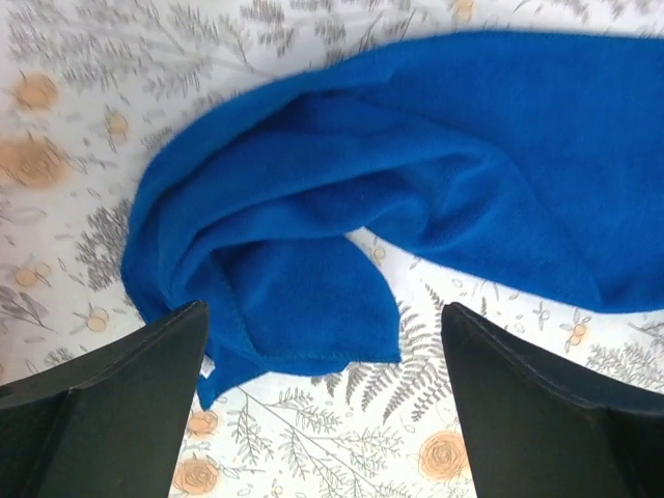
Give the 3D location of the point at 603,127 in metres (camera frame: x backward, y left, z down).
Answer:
(-0.297, -0.182, -0.082)

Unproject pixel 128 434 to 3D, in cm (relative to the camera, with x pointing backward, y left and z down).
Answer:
(-9.1, 4.2, 3.8)

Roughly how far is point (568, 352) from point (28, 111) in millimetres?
383

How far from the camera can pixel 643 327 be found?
0.332 meters

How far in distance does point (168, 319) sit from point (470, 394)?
85mm

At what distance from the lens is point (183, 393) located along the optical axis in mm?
125

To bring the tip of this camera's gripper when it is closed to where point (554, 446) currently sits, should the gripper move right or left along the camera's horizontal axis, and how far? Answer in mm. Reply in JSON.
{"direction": "right", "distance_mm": 41}

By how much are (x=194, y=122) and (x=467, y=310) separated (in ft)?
0.631

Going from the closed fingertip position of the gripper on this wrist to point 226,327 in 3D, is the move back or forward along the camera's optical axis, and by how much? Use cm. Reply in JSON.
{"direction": "forward", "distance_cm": 9.4}

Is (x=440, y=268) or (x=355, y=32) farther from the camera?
(x=440, y=268)

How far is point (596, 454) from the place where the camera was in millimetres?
64

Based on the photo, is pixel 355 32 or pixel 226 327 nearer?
pixel 226 327

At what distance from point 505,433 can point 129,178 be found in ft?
0.793

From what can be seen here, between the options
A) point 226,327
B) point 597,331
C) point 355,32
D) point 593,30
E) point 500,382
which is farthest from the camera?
point 597,331

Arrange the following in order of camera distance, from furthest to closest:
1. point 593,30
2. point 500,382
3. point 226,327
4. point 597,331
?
point 597,331, point 593,30, point 226,327, point 500,382

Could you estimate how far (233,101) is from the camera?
0.254 metres

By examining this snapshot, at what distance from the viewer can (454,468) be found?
0.326 meters

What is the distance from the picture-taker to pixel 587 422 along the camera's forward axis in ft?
0.215

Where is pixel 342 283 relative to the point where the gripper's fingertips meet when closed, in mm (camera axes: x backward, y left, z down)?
(-114, -9, -1)

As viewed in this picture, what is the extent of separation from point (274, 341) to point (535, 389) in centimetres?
19.3

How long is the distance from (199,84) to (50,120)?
0.281 feet

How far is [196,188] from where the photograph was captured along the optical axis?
23.2 centimetres

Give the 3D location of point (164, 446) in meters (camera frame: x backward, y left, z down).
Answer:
(-0.112, 0.042, 0.050)

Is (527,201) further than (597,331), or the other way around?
(597,331)

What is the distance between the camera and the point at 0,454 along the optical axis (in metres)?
0.056

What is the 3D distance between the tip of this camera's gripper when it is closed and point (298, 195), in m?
0.105

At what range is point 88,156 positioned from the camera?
256mm
